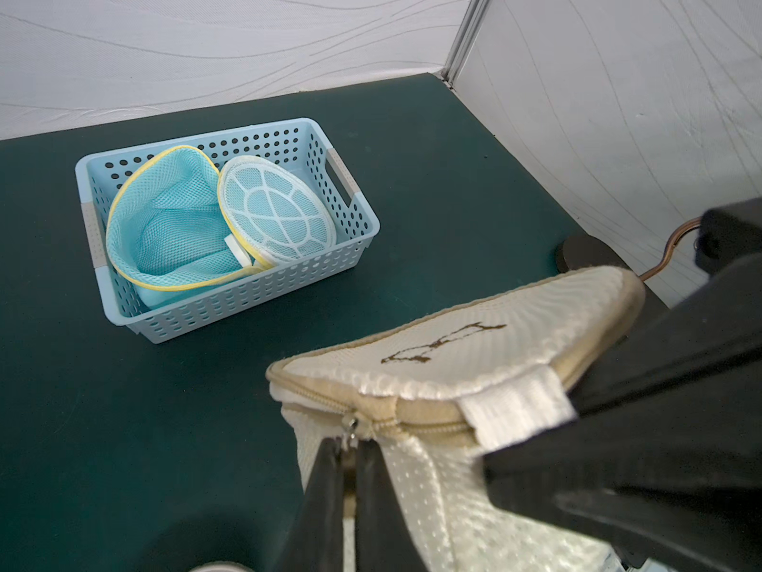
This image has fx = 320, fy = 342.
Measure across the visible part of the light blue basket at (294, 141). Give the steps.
Actual size ≈ 29.5 cm
Edge pixels: (92, 255), (365, 199)
Size in the image = √((365 - 92)² + (255 - 199)²) = 279 px
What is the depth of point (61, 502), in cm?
28.3
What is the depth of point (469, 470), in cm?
8.5
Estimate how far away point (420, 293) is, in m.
0.46
